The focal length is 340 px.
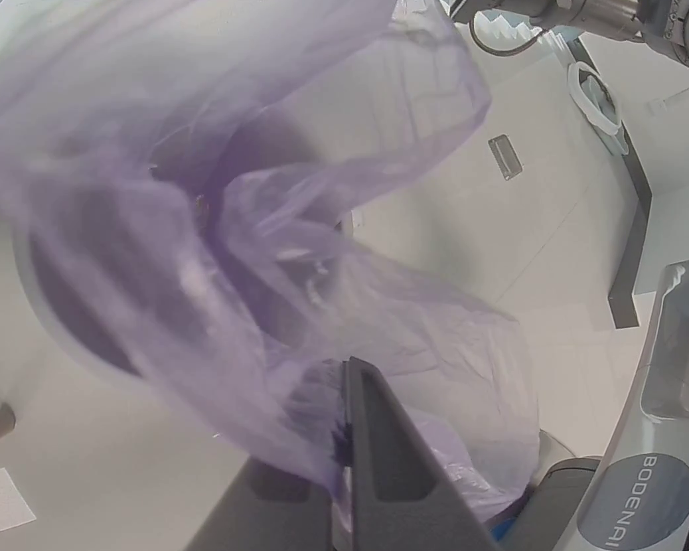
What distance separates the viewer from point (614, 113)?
1.33 metres

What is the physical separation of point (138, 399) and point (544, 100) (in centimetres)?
145.4

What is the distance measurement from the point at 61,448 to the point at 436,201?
0.74 m

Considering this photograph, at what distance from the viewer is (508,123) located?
899 millimetres

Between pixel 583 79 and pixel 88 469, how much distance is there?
2.15 meters

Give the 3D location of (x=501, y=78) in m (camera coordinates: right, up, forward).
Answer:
(0.525, 0.617, 0.941)

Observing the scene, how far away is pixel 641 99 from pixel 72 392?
227.6 centimetres

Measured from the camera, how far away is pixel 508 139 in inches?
34.78

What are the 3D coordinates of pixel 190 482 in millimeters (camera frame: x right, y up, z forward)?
(-199, -287, 422)

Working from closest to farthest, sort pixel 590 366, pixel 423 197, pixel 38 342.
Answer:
pixel 38 342
pixel 423 197
pixel 590 366

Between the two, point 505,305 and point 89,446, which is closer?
point 89,446

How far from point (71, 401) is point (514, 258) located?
87.5 centimetres

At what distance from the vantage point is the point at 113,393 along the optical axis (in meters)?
0.38

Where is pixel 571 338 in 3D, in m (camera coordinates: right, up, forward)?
(0.626, -0.203, 0.882)

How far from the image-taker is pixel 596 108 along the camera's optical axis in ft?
4.06

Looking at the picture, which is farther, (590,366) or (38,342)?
(590,366)

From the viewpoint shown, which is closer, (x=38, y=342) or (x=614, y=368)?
(x=38, y=342)

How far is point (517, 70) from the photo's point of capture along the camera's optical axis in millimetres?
1012

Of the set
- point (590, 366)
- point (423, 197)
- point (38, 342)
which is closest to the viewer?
point (38, 342)

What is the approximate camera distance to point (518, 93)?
978mm

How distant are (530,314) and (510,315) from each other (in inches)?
3.44

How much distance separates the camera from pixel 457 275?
695 millimetres

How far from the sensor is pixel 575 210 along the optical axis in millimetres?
1017
